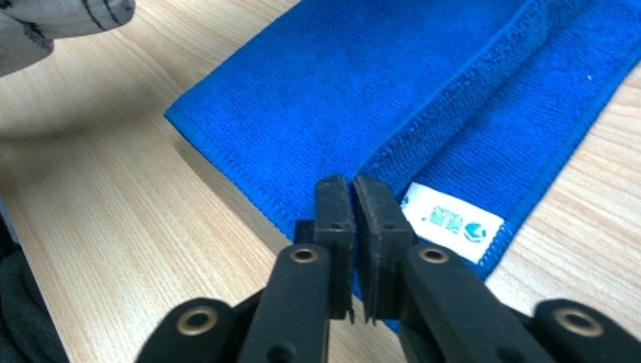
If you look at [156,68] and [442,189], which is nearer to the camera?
[442,189]

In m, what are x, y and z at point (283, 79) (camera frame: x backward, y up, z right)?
(-0.174, 0.054, -0.019)

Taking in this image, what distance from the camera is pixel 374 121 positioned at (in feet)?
0.476

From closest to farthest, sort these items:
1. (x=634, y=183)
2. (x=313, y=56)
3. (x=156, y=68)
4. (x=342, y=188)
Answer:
(x=342, y=188), (x=634, y=183), (x=313, y=56), (x=156, y=68)

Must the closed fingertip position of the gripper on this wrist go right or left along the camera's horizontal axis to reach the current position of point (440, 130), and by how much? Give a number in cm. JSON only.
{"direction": "right", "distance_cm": 3.8}

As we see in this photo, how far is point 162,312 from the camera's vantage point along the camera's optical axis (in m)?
0.137

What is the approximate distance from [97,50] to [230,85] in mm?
134

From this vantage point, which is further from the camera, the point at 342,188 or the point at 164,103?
the point at 164,103

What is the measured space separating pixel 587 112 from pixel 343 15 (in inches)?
5.09

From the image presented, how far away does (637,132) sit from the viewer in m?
0.129

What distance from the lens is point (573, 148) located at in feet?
0.430

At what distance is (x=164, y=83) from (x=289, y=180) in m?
0.125

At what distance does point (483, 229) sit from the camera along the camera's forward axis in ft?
0.402

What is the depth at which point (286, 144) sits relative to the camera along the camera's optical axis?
150mm

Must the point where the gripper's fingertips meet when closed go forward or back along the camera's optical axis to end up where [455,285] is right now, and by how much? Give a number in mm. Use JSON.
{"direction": "back", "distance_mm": 53}

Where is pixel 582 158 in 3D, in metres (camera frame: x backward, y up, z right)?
(-0.129, 0.009, 0.104)

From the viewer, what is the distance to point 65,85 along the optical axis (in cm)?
22.5

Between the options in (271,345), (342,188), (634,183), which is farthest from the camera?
(634,183)

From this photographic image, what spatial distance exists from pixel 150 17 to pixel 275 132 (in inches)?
6.56

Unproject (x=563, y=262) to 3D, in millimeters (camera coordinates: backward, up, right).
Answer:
(-114, -29, 85)

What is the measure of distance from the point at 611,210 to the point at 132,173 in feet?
0.707

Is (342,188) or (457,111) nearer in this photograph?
(342,188)

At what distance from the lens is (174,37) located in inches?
8.83

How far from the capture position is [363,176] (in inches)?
4.20

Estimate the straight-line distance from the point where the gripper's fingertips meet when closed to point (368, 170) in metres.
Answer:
0.013

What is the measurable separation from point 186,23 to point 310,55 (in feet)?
0.359

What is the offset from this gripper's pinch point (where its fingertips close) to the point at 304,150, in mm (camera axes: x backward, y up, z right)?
(-33, 20, -16)
